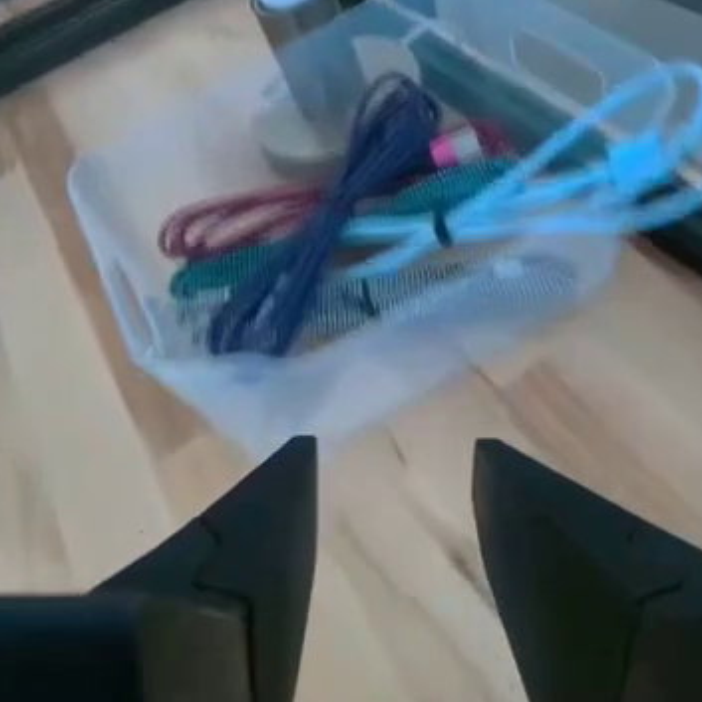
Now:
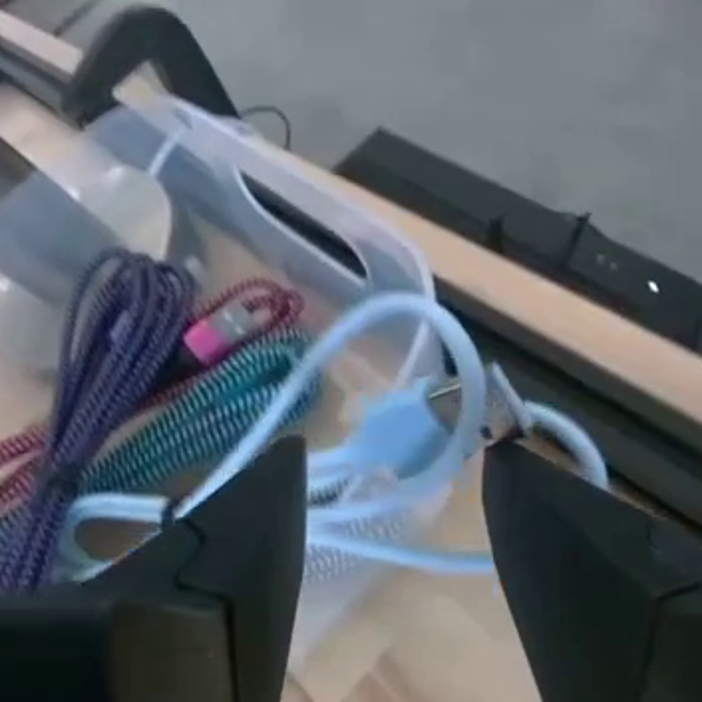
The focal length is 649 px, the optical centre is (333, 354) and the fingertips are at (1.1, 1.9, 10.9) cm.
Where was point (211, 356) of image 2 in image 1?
[444, 163]
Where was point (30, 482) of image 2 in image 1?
[299, 212]
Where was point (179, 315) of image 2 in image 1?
[428, 129]
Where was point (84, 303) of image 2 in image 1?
[372, 101]
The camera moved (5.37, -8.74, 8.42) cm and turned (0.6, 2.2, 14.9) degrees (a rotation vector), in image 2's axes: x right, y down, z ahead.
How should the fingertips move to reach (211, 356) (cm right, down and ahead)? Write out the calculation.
Match in image 1: (444, 163)
Lens distortion: small
With the camera's turn undone = (444, 163) rotated by (-0.6, -2.2, -14.9) degrees = (367, 152)
Shift in y = 152 - 356 = -204 px
Pixels from centre = 152 - 354 = -202 px
Depth = (focal length * move down - pixels from centre * move ahead) / shift = (649 * (-8.74) - (-202) * 8.42) / (-204) = (-5672.26 - (-1700.84)) / (-204) = -3971.42 / (-204) = 19.5 cm
Right of the camera = (x - centre x) * depth / focal length = (211 - 333) * 19.5 / 649 = -3.7 cm
Down from the camera = (y - centre y) * depth / focal length = (356 - 354) * 19.5 / 649 = 0.1 cm
Offset = (right, down, depth) - fingertips = (-3.7, 0.1, 19.5) - (1.1, 1.9, 10.9) = (-4.8, -1.8, 8.6) cm
If I closed now, would that point be between the fingertips? no
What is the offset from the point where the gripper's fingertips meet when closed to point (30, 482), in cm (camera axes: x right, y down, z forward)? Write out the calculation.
Match in image 1: (299, 212)
Lens distortion: small
With the camera's turn undone = (299, 212) rotated by (-0.6, -2.2, -14.9) degrees = (240, 235)
Shift in y = 235 - 482 = -247 px
Pixels from centre = 235 - 354 = -119 px
Depth = (focal length * move down - pixels from centre * move ahead) / shift = (649 * (-8.74) - (-119) * 8.42) / (-247) = (-5672.26 - (-1001.98)) / (-247) = -4670.28 / (-247) = 18.9 cm
Right of the camera = (x - centre x) * depth / focal length = (30 - 333) * 18.9 / 649 = -8.8 cm
Down from the camera = (y - centre y) * depth / focal length = (482 - 354) * 18.9 / 649 = 3.7 cm
Offset = (right, down, depth) - fingertips = (-8.8, 3.7, 18.9) - (1.1, 1.9, 10.9) = (-9.9, 1.8, 8.0) cm
If I closed now, would that point be between the fingertips? no
